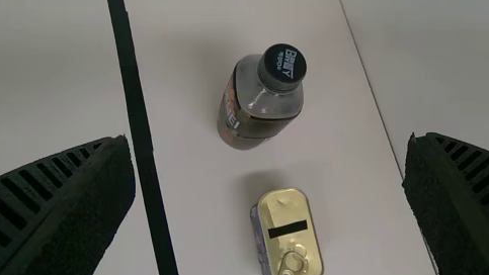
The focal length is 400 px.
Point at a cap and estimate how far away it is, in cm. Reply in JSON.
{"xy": [282, 65], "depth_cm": 33.6}
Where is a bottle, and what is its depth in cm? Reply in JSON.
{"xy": [262, 95], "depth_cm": 35.1}
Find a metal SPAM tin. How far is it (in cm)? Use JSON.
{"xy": [290, 259], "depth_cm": 40.0}
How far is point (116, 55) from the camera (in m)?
0.458
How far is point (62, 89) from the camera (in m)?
0.424
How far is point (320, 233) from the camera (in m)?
0.469
